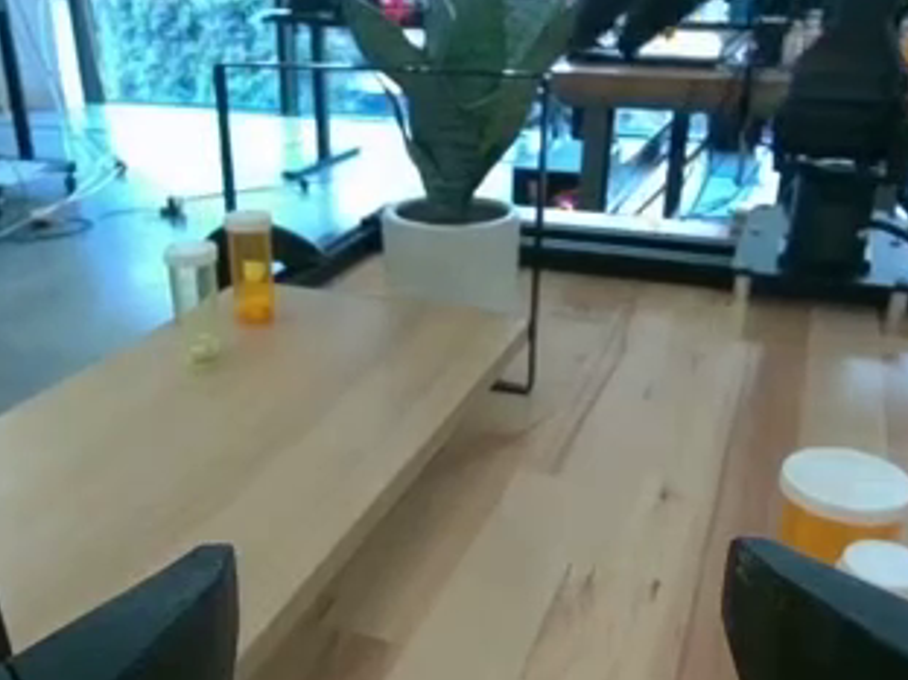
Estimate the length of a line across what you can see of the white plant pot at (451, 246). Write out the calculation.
Actual span: about 9.1 cm
Opposite edges: (383, 255), (518, 255)
Span in the image = 518 - 383 = 135 px
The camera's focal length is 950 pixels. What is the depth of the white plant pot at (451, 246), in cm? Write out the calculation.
Distance = focal length * actual span / span in the image = 950 * 9.1 / 135 = 64.0 cm
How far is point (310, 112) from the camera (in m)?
4.72
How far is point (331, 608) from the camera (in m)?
0.39
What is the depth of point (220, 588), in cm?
9.4
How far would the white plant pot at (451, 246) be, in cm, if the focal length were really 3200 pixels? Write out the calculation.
Distance = focal length * actual span / span in the image = 3200 * 9.1 / 135 = 215.7 cm
